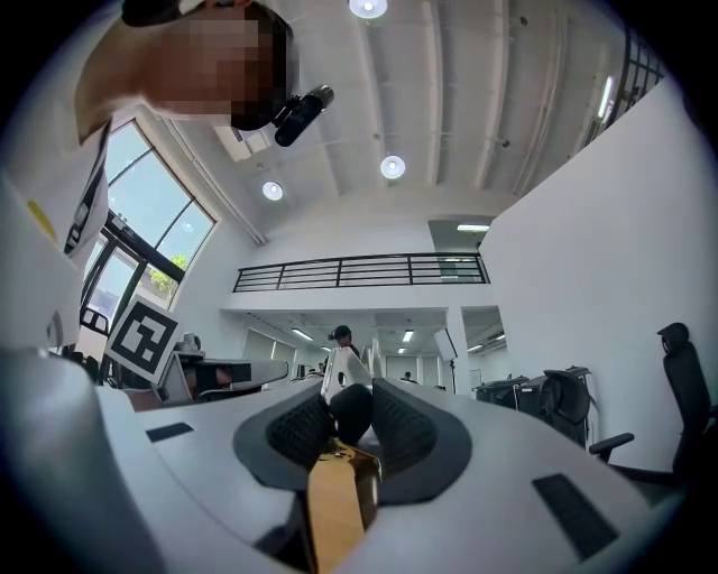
Looking at this photo, is point x=479, y=389 or point x=423, y=239 farther from where the picture was taken?
Options: point x=423, y=239 | point x=479, y=389
point x=423, y=239
Looking at this photo, is point x=261, y=230 or point x=220, y=158 farther from where the picture was taken?
Options: point x=261, y=230 | point x=220, y=158
point x=261, y=230
Looking at this photo, is point x=442, y=156 or point x=223, y=164 farther from where the picture was taken?
Options: point x=223, y=164 | point x=442, y=156
point x=442, y=156
